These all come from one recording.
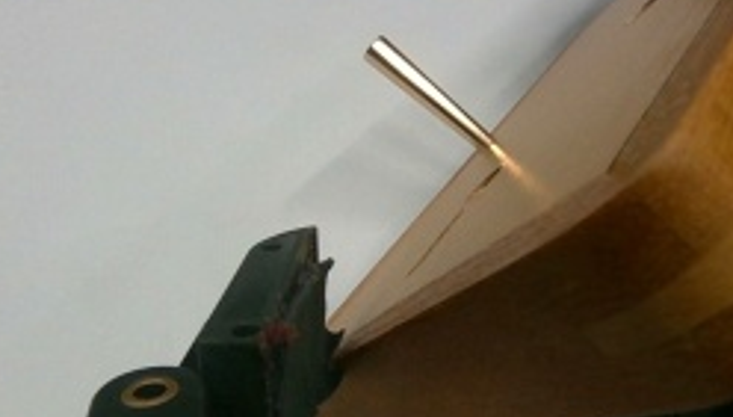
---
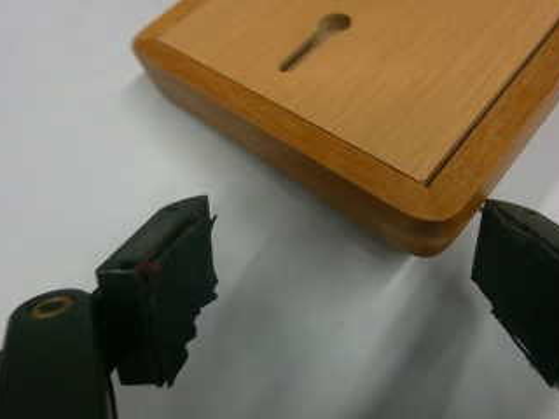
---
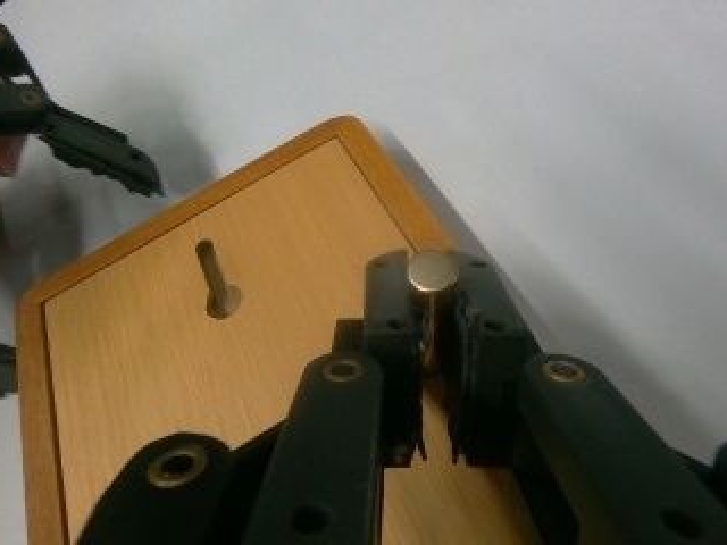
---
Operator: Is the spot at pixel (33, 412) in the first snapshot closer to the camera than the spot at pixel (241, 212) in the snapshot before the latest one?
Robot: No
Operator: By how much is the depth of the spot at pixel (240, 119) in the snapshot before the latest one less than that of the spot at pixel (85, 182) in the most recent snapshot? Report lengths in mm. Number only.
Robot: 122
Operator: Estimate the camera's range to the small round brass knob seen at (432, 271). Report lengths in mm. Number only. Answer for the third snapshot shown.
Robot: 86
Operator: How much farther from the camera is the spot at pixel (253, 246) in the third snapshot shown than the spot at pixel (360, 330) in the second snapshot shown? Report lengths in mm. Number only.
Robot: 39
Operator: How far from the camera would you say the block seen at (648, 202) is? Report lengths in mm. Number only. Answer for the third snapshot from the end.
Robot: 48
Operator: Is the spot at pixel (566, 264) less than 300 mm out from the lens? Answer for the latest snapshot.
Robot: Yes
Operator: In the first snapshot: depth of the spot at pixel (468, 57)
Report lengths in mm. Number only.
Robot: 246
